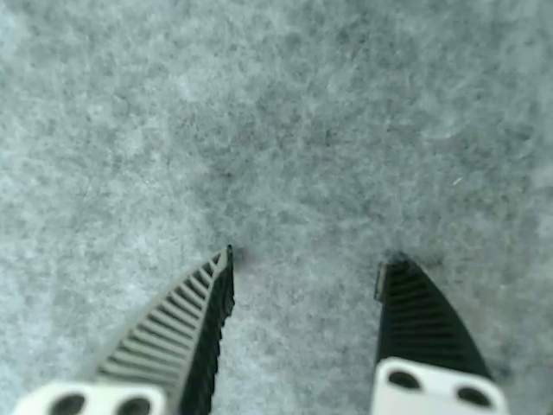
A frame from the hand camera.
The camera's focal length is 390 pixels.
From where the picture was taken, the surface at x=501, y=117 is about 10.7 centimetres away.
The vector from the surface at x=277, y=390 to the surface at x=445, y=322 has a length of 6.9 centimetres.
The surface at x=510, y=304 appears at a camera distance of 12.6 centimetres.
The segment joining the surface at x=510, y=304 and the surface at x=319, y=256 has a length of 6.5 centimetres.
